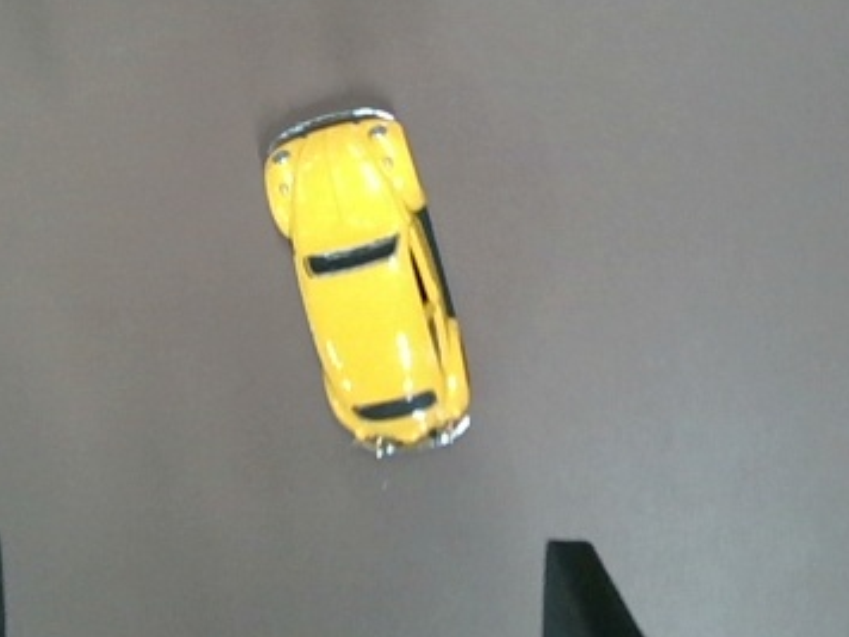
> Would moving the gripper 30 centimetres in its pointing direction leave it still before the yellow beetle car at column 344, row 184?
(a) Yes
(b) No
(b) No
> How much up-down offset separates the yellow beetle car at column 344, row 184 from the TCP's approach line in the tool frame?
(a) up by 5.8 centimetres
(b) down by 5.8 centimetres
(a) up by 5.8 centimetres
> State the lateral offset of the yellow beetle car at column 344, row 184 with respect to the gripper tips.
Right by 1.3 centimetres.
